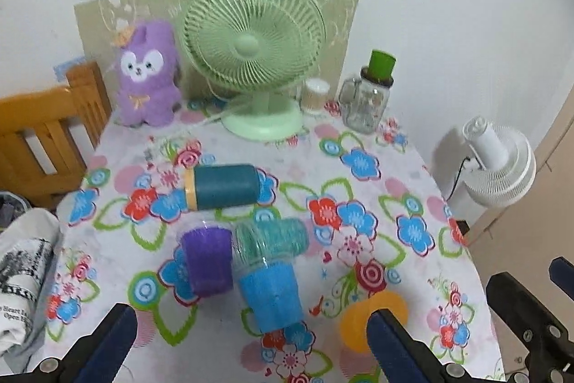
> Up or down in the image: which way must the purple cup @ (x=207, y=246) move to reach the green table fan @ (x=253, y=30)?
Up.
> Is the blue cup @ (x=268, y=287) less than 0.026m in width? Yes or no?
No.
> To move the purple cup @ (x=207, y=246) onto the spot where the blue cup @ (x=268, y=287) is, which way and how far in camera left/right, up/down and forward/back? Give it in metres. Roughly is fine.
Right 0.07m; down 0.04m; back 0.03m.
